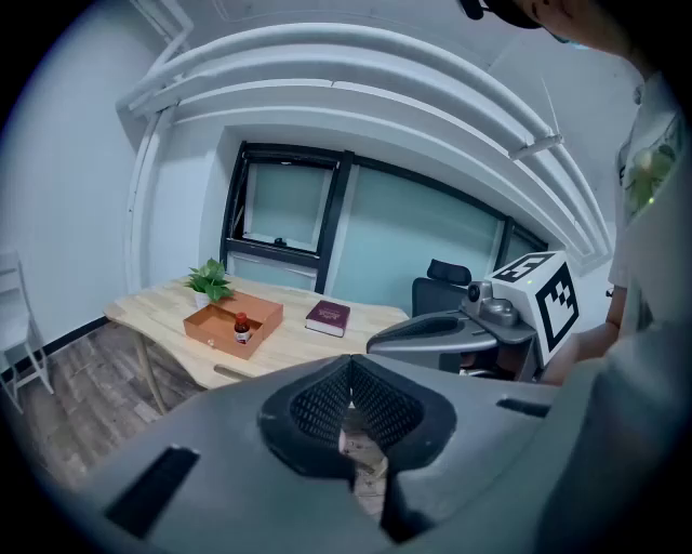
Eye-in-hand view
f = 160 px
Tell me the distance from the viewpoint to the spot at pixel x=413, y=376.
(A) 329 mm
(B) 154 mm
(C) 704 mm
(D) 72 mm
(D) 72 mm
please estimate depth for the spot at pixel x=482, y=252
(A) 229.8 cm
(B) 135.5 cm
(B) 135.5 cm
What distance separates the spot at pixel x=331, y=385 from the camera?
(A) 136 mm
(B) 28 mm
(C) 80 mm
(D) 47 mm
(C) 80 mm
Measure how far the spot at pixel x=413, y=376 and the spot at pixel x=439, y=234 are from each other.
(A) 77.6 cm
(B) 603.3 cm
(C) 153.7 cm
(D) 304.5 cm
(C) 153.7 cm
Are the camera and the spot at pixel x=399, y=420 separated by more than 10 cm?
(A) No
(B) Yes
(A) No
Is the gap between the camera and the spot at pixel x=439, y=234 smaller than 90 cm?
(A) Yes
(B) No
(B) No
